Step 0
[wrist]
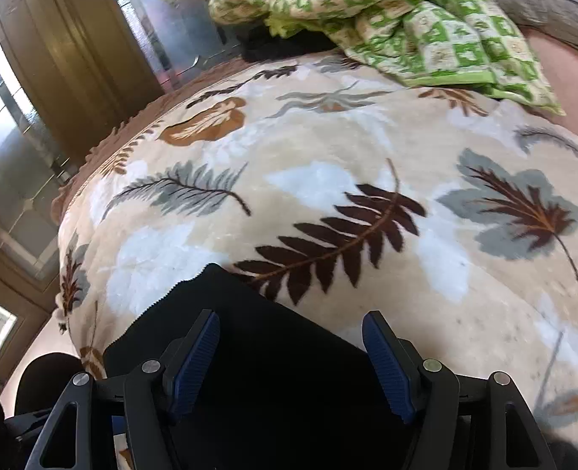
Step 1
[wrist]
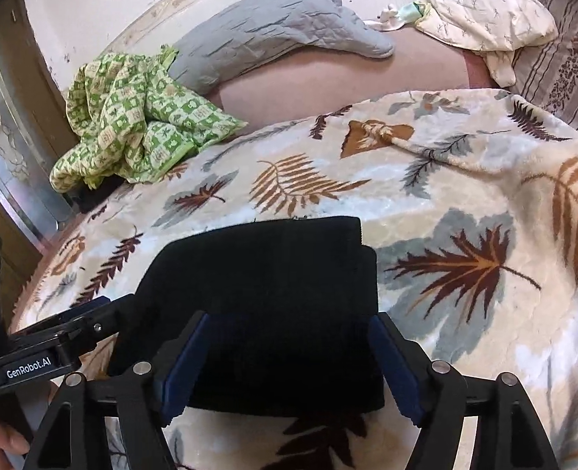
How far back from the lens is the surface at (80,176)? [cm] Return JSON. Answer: {"estimate_cm": 63.5}
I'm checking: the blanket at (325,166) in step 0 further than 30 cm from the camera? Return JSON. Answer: {"estimate": false}
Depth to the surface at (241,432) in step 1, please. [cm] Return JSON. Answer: {"estimate_cm": 13.5}
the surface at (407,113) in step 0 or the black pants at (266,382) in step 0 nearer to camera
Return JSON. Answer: {"estimate": "black pants at (266,382) in step 0"}
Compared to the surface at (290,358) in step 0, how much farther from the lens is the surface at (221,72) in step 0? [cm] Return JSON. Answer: {"estimate_cm": 37.2}
